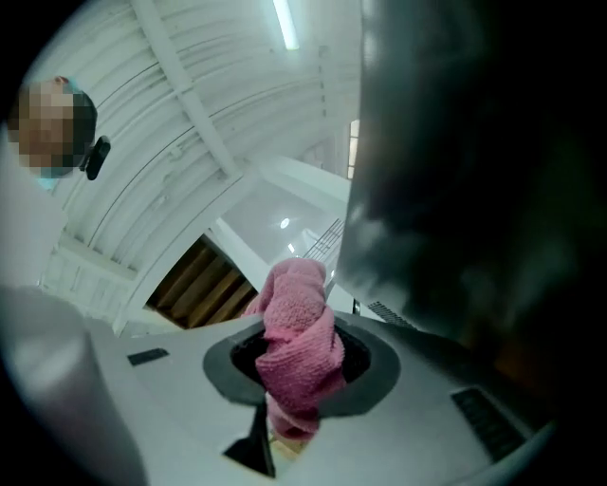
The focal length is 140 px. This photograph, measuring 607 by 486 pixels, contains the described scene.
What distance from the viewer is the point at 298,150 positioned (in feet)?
5.782

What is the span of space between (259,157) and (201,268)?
62.30 inches

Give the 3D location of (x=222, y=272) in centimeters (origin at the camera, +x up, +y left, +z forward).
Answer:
(-44.8, 108.9, 181.8)

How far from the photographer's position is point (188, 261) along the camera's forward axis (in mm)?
1530

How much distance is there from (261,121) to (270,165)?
2.276 ft

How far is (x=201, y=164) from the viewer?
4.068ft

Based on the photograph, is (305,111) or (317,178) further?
(305,111)

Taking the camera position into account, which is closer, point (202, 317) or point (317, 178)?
point (317, 178)

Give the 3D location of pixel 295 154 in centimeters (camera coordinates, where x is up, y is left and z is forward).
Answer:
(116.7, 7.8, 177.0)

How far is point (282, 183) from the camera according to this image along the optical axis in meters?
1.447

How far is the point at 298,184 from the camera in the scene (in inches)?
48.72

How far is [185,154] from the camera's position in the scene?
3.451 feet

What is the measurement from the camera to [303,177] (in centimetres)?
115.8

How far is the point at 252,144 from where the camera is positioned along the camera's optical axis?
5.011ft

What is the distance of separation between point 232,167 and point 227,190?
25.2 centimetres

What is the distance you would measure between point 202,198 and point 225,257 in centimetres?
80.3

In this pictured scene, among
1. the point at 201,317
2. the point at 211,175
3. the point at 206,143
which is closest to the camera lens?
the point at 206,143

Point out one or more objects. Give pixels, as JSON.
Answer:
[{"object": "dark fridge wall", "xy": [474, 190]}, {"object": "pink cloth", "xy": [295, 344]}]
